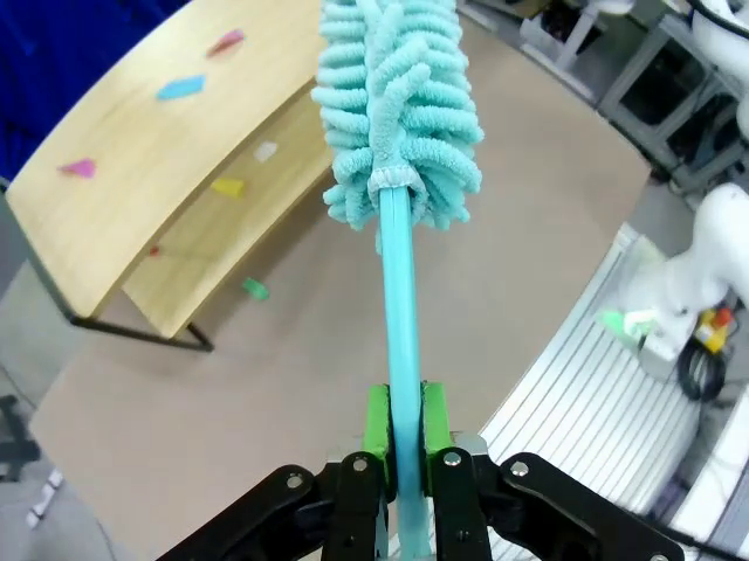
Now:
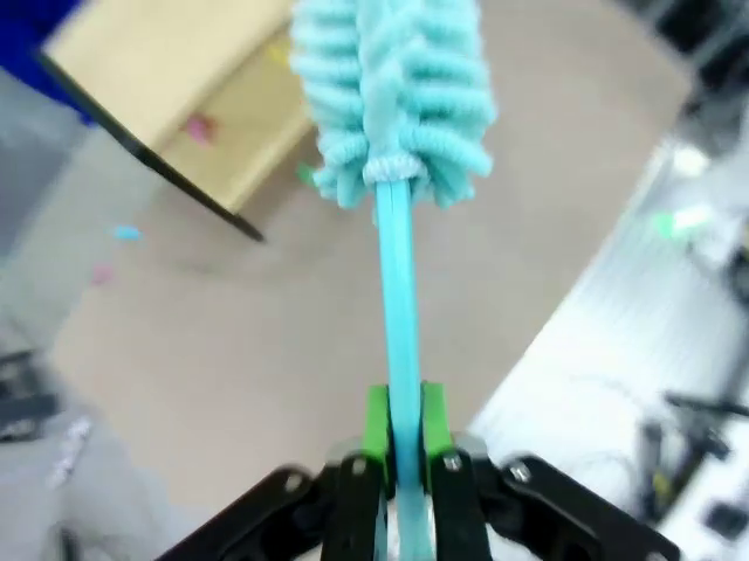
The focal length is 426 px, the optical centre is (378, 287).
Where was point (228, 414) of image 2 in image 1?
[181, 500]
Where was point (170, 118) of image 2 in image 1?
[103, 292]
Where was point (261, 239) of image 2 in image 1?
[211, 348]
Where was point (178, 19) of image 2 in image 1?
[111, 186]
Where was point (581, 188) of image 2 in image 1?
[518, 304]
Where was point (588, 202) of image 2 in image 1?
[524, 317]
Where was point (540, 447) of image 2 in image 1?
hidden
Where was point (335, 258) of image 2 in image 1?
[276, 371]
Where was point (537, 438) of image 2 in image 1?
hidden
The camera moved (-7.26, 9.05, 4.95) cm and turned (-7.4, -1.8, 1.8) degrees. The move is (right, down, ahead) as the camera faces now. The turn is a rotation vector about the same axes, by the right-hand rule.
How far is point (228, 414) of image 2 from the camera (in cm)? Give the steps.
Same point in image 1: (181, 500)
Lens distortion: too large to triangulate
Estimated depth: about 57.3 cm
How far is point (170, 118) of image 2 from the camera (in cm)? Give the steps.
Same point in image 1: (103, 292)
Lens distortion: too large to triangulate
Estimated depth: about 25.8 cm
